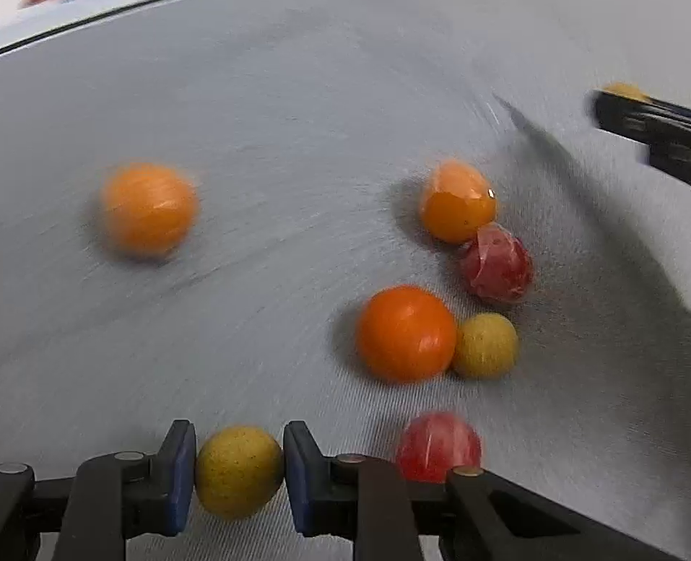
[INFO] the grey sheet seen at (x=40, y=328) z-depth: 182 mm
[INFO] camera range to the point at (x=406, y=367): 187 mm
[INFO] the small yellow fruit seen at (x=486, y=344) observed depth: 196 mm
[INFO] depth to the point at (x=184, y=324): 195 mm
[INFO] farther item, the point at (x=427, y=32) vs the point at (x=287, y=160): the point at (x=427, y=32)
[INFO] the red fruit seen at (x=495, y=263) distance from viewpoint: 213 mm
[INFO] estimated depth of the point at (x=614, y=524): 181 mm
